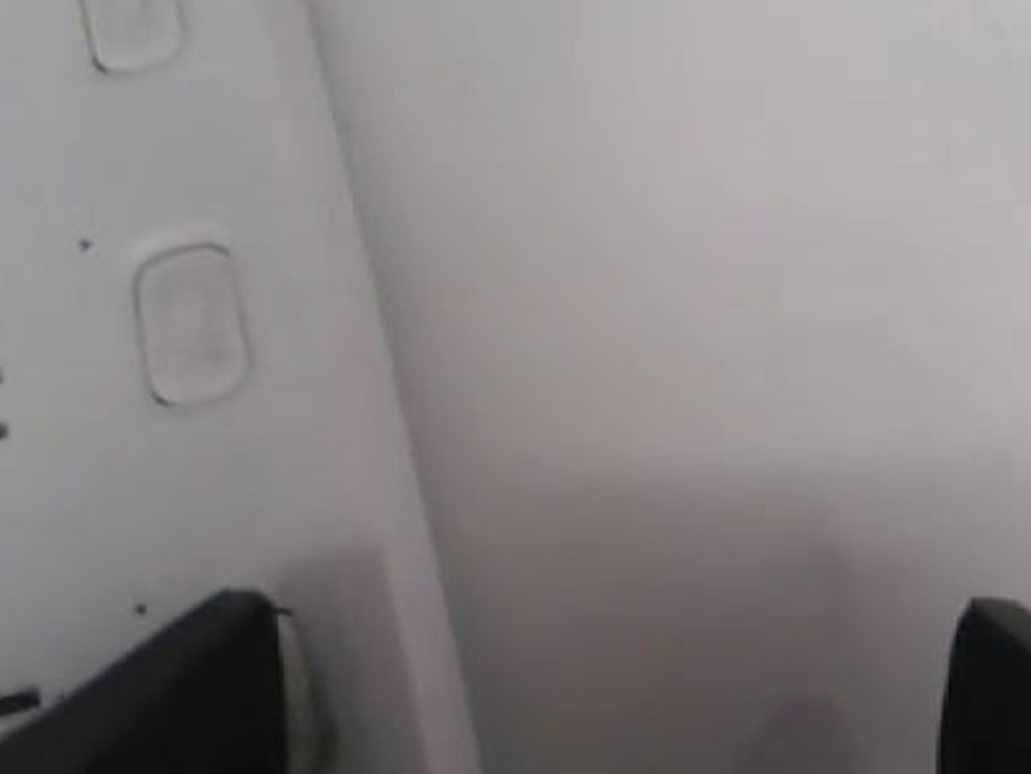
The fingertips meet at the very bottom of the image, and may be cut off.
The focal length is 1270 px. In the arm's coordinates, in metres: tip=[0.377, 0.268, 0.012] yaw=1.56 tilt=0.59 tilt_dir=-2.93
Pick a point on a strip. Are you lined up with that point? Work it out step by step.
Strip: at (37, 220)
Spot straight below the gripper: (640, 740)
Offset right in the image ≈ -0.067 m
Offset up in the image ≈ 0.056 m
Image right, in the arm's axes = (cos(yaw), sin(yaw)) = (cos(1.56), sin(1.56)) = (0.011, 1.000)
Image up, in the arm's axes = (-sin(yaw), cos(yaw)) = (-1.000, 0.011)
Move = offset right * image right + offset up * image up = -0.067 * (0.011, 1.000) + 0.056 * (-1.000, 0.011) = (-0.057, -0.066) m
New position = tip + move = (0.377, 0.268) + (-0.057, -0.066) = (0.320, 0.202) m
Distance to move = sqrt((-0.057)^2 + (-0.066)^2) = 0.087 m
Lined up (within 0.02 m)? 0.087 >= 0.02, so no
